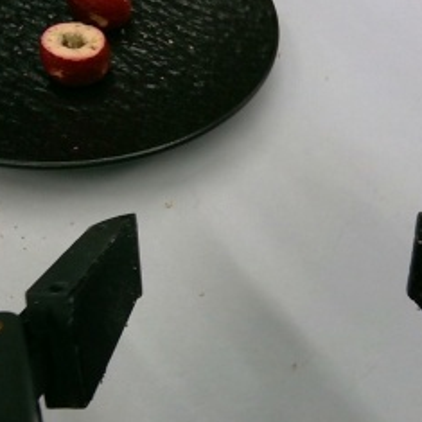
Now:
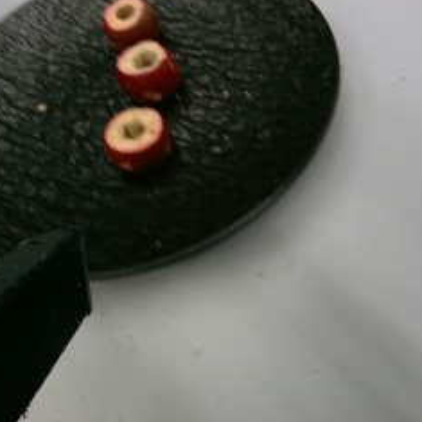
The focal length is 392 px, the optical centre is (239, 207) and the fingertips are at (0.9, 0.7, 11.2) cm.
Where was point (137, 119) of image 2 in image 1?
[79, 32]
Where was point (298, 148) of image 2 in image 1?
[228, 100]
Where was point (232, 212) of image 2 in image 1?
[156, 138]
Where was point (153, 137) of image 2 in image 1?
[93, 52]
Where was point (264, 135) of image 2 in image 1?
[199, 84]
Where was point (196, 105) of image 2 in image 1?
[139, 43]
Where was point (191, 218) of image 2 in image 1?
[114, 135]
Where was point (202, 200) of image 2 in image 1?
[127, 123]
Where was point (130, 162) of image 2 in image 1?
[61, 70]
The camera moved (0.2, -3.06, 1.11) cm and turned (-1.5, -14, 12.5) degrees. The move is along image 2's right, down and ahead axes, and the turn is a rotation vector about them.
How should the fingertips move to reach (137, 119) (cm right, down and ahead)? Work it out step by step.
Match in image 1: (79, 32)
Lens distortion: small
Corrected for the turn = (79, 32) rotated by (1.5, 14, -12.5) degrees = (149, 60)
Parallax in y = 60 − 119 = -59 px
Pixels from centre = 60 − 207 = -147 px
Depth = (focal length × move down − pixels from centre × move ahead) ÷ parallax = (392 × (-3.06) − (-147) × 1.11) ÷ (-59) = (-1199.52 − (-163.17)) ÷ (-59) = -1036.35 ÷ (-59) = 17.6 cm
Right of the camera = (x − centre x) × depth ÷ focal length = (137 − 239) × 17.6 ÷ 392 = -4.6 cm
Down from the camera = (y − centre y) × depth ÷ focal length = (119 − 207) × 17.6 ÷ 392 = -4.0 cm
Offset = (right, down, depth) − fingertips = (-4.6, -4.0, 17.6) − (0.9, 0.7, 11.2) = (-5.5, -4.7, 6.4) cm
If I closed now, would that point be between the fingertips? no
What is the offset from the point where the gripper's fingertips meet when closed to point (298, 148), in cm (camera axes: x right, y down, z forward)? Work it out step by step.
Match in image 1: (228, 100)
Lens distortion: small
Corrected for the turn = (228, 100) rotated by (1.5, 14, -12.5) degrees = (300, 82)
Parallax in y = 82 − 148 = -66 px
Pixels from centre = 82 − 207 = -125 px
Depth = (focal length × move down − pixels from centre × move ahead) ÷ parallax = (392 × (-3.06) − (-125) × 1.11) ÷ (-66) = (-1199.52 − (-138.75)) ÷ (-66) = -1060.77 ÷ (-66) = 16.1 cm
Right of the camera = (x − centre x) × depth ÷ focal length = (298 − 239) × 16.1 ÷ 392 = 2.4 cm
Down from the camera = (y − centre y) × depth ÷ focal length = (148 − 207) × 16.1 ÷ 392 = -2.4 cm
Offset = (right, down, depth) − fingertips = (2.4, -2.4, 16.1) − (0.9, 0.7, 11.2) = (1.5, -3.1, 4.9) cm
If I closed now, would that point be between the fingertips? no
